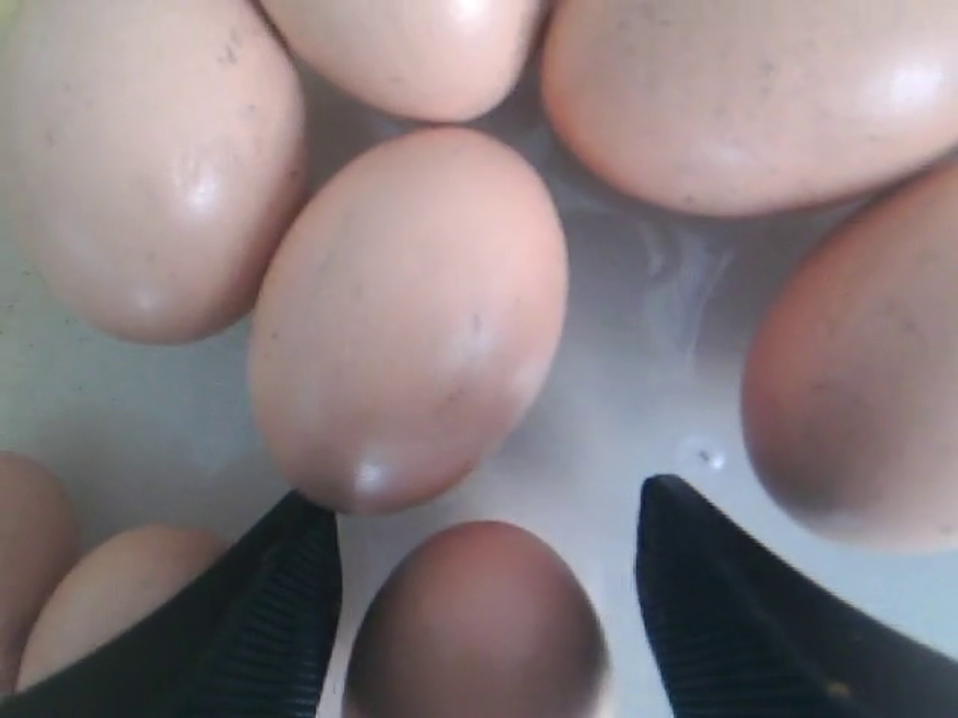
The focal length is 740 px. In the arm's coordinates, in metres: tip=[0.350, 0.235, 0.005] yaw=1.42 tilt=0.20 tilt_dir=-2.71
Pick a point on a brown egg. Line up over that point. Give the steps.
Brown egg: pixel (472, 630)
Where the gripper would land: (485, 536)
Error right in the image ≈ 0.000 m
Error up in the image ≈ -0.001 m
Image right, in the arm's axes = (cos(yaw), sin(yaw)) = (cos(1.42), sin(1.42)) = (0.150, 0.989)
Image up, in the arm's axes = (-sin(yaw), cos(yaw)) = (-0.989, 0.150)
Move = error right * image right + error up * image up = 0.000 * (0.150, 0.989) + (-0.001) * (-0.989, 0.150) = (0.001, 0.000) m
Goal = tip + move = (0.350, 0.235) + (0.001, 0.000) = (0.351, 0.235) m
Distance to move = sqrt(0.001^2 + 0.000^2) = 0.001 m
Already lined up (within 0.02 m)? 0.001 < 0.02, so yes
